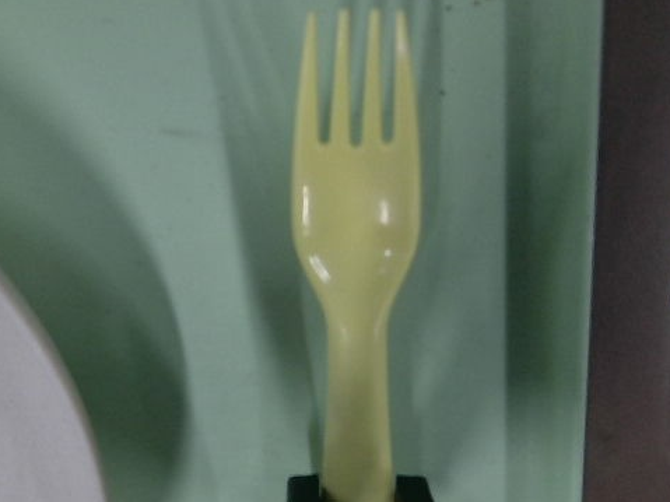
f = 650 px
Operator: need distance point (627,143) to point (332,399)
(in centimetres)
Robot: 8.5 cm
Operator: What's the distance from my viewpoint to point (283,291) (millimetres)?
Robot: It's roughly 147 mm from the lens.
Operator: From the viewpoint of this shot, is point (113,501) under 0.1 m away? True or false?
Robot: false
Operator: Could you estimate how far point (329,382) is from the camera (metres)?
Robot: Roughly 0.144 m from the viewpoint.
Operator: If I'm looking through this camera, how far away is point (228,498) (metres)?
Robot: 0.160 m from the camera.
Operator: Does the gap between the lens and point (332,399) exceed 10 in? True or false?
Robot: false
